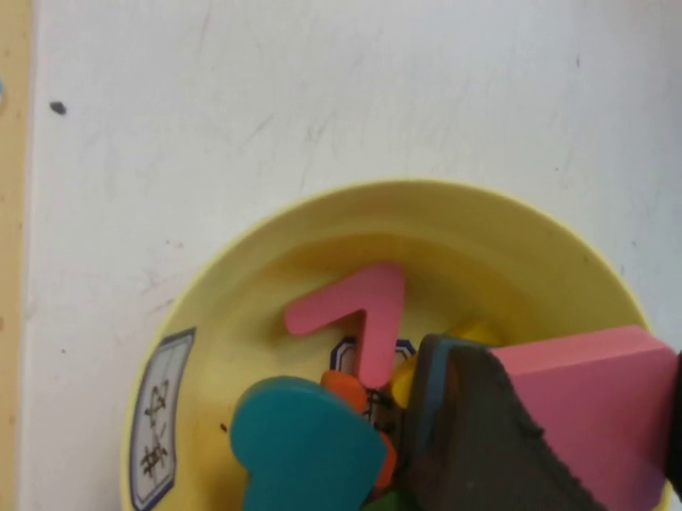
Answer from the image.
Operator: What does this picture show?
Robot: A yellow bowl holding colorful toy-like pieces sits on a scuffed white surface, with a dark gripper and a pink block at the lower right.
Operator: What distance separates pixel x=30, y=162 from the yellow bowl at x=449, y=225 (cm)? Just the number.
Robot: 10.9
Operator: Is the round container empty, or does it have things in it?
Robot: It has things in it
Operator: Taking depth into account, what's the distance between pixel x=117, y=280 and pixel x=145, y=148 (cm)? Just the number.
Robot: 3.6
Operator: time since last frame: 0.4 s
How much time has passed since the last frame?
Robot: 0.4 seconds have passed since the last frame.
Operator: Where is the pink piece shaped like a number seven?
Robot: It is inside the yellow bowl.
